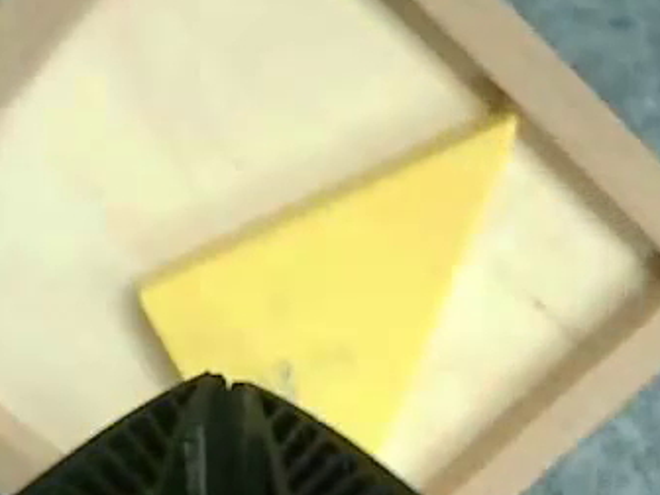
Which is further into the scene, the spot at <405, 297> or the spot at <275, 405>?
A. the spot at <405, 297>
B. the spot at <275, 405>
A
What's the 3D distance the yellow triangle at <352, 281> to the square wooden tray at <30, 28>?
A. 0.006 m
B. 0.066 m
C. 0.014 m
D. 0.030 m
B
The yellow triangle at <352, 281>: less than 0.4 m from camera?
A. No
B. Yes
B
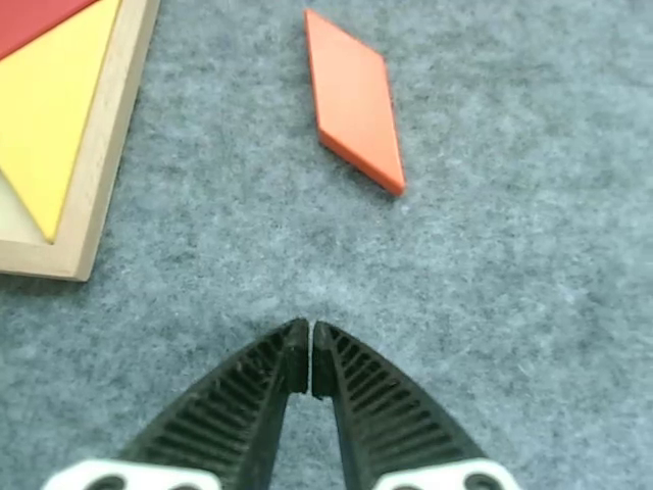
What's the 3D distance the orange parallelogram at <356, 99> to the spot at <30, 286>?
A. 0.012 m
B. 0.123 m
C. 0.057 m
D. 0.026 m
B
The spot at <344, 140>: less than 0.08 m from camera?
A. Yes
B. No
B
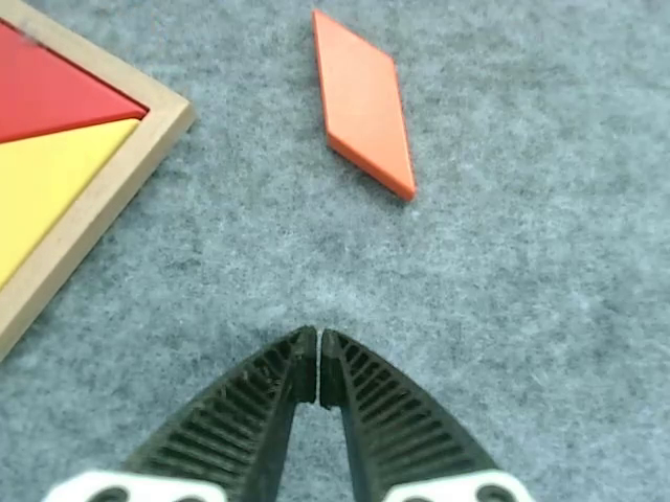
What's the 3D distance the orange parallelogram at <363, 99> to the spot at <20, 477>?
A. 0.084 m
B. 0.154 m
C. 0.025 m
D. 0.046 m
B
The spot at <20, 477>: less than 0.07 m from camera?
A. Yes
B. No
B
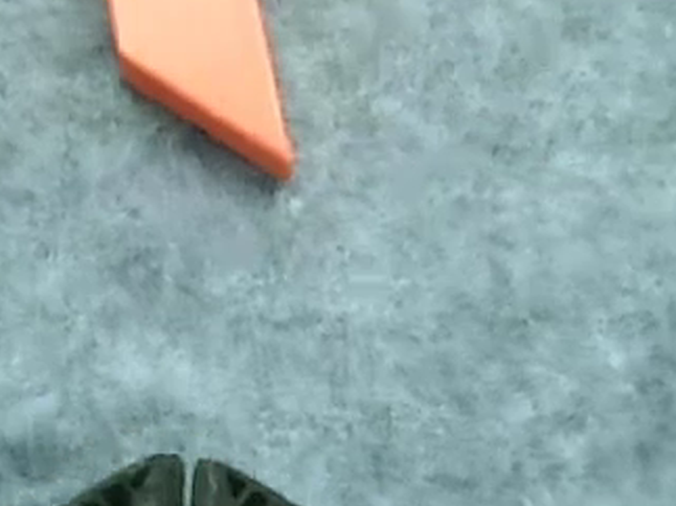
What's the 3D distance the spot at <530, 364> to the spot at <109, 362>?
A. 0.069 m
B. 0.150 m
A
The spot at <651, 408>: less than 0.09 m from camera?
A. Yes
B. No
B
